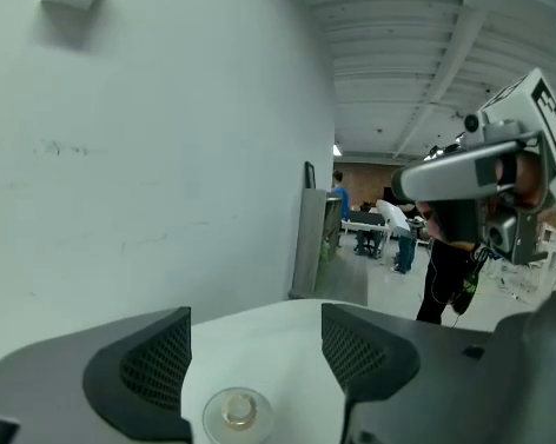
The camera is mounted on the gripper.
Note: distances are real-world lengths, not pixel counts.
The distance separating the spot at 128,130 and the spot at 207,117 is roughly 0.182 m.
Measured from the camera, the spot at 178,218 is 0.321 m away.
Along the optical axis, the spot at 159,197 is offset behind the spot at 128,130 by 0.072 m.
The distance between the camera and the spot at 320,174 comes out to 1.332 m.
